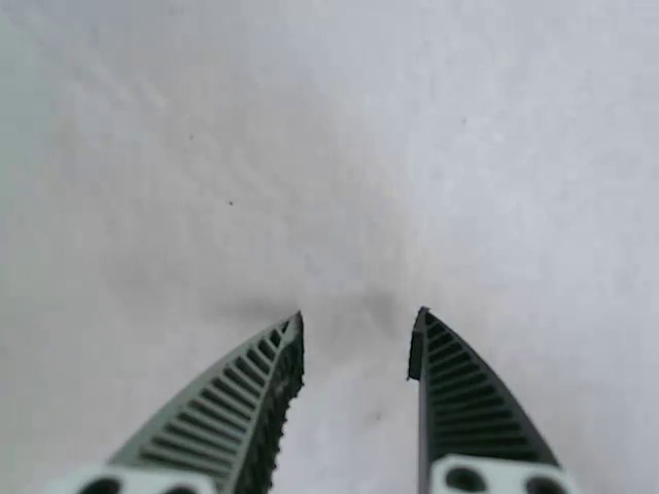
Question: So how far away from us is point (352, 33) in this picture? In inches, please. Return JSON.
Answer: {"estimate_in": 5.1}

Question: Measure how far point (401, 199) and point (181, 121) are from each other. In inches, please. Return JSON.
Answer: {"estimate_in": 2.6}

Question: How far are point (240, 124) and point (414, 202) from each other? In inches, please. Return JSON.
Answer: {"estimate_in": 2.2}

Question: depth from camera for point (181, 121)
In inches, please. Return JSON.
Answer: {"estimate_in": 5.2}

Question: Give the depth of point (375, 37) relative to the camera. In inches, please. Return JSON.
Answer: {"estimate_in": 5.1}

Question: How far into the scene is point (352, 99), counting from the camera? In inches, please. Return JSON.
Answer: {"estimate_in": 5.2}

